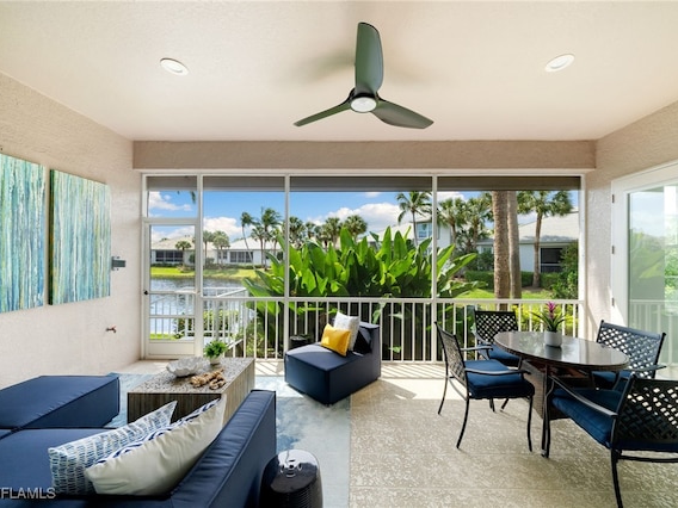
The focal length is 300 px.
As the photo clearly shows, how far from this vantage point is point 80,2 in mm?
1761

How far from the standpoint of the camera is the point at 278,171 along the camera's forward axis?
3.87 m

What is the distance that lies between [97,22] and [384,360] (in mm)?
3985

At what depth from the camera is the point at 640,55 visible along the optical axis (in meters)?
1.98

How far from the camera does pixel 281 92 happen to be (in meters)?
2.64

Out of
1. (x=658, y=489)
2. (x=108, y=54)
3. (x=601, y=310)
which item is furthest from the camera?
(x=601, y=310)

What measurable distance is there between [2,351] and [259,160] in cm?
282

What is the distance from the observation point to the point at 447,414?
2.57 meters

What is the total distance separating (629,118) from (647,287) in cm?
172

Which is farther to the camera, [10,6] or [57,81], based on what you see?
[57,81]

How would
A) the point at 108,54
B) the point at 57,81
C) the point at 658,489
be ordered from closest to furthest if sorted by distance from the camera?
the point at 658,489 → the point at 108,54 → the point at 57,81

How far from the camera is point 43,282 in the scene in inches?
111

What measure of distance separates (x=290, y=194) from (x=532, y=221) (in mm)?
4116

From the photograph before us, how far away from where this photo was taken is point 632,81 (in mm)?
2293

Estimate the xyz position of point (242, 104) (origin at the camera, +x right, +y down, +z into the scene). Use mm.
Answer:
(-876, -1386, 2877)

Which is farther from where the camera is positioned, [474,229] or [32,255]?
[474,229]

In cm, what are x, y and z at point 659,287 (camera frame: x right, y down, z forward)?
(310, 33, 276)

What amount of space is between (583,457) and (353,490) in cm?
159

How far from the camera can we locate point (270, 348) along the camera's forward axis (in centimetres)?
412

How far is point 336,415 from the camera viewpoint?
8.49 feet

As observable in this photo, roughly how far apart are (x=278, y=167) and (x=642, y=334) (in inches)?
153

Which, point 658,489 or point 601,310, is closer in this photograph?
point 658,489

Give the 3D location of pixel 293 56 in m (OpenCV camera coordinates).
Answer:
(-0.31, -1.37, 2.14)
